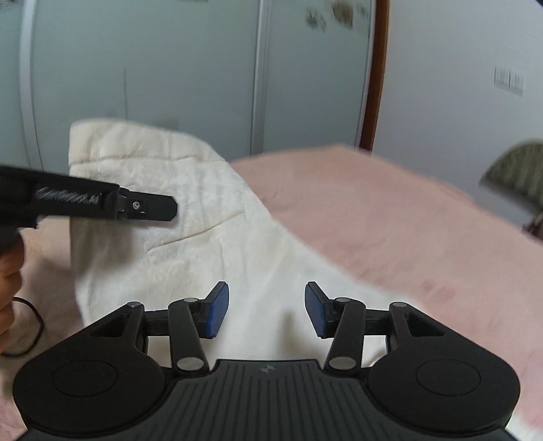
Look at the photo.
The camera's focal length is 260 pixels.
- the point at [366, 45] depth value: 117 centimeters.
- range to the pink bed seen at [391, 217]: 38 centimeters.
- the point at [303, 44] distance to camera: 93 centimeters.
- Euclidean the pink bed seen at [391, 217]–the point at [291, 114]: 83 centimeters.
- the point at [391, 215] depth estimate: 38 centimeters.
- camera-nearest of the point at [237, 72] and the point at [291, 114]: The point at [237, 72].
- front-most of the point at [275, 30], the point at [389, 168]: The point at [389, 168].
